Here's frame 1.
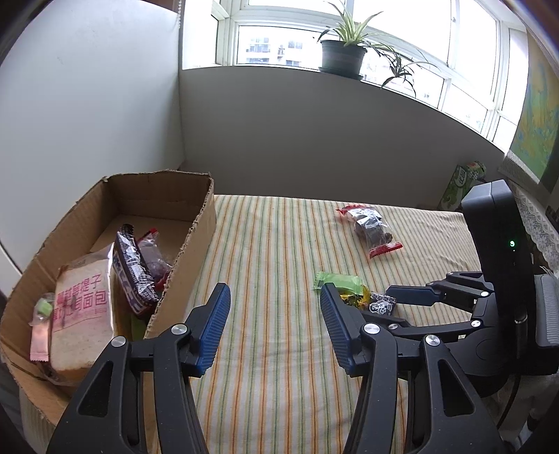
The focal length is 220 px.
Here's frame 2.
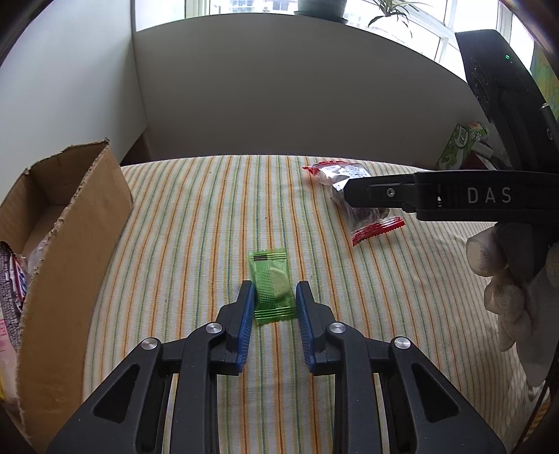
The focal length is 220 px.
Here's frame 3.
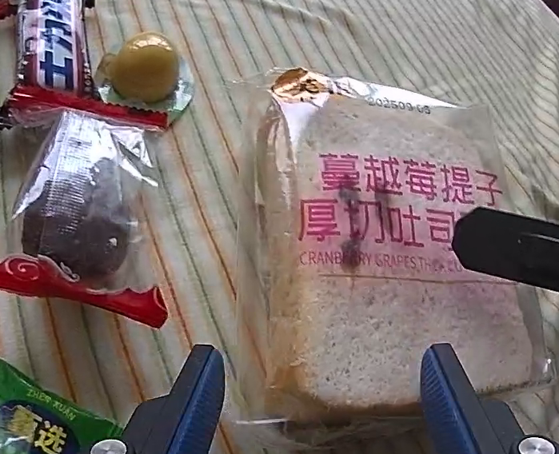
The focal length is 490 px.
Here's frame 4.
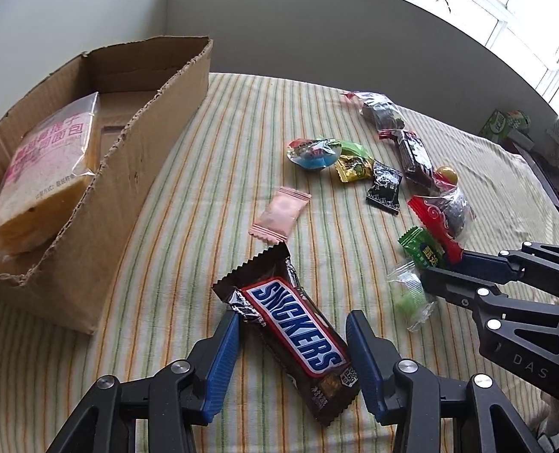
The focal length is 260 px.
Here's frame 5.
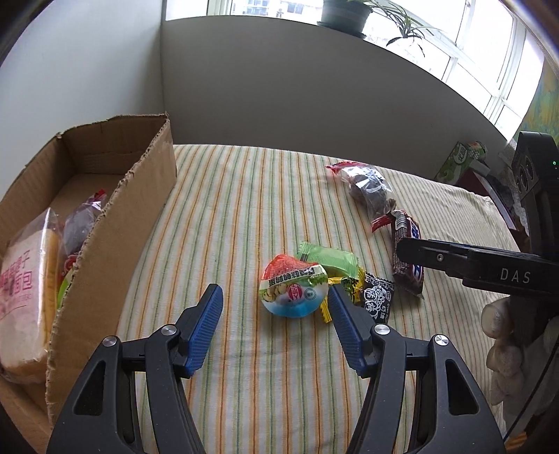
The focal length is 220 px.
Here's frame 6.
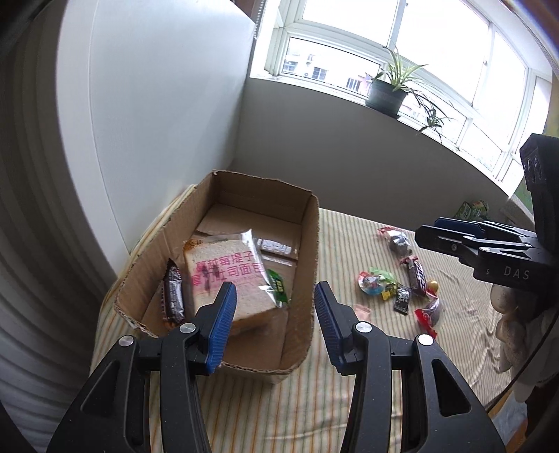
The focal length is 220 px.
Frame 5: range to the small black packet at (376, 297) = 135 mm
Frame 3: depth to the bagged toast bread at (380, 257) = 129 mm
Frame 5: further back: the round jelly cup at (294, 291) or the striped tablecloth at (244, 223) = the striped tablecloth
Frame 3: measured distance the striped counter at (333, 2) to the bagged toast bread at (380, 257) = 186 mm
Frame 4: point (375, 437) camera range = 93 mm
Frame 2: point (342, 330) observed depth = 76 mm
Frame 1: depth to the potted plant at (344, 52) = 462 mm
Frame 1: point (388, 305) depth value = 177 mm
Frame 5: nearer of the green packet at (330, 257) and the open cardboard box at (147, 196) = the open cardboard box
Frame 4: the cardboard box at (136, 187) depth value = 135 mm
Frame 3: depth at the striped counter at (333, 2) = 256 mm
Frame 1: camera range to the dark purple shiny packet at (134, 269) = 118 mm
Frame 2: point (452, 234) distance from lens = 168 mm
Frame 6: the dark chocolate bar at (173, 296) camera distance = 185 mm
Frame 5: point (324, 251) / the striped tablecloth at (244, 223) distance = 64 mm
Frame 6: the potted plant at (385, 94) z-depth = 563 mm
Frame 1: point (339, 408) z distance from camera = 112 mm
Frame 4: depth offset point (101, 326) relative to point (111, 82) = -122 mm
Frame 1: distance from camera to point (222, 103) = 557 mm
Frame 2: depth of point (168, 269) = 129 mm
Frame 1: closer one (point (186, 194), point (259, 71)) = point (186, 194)
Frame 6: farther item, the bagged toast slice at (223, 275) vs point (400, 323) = point (400, 323)
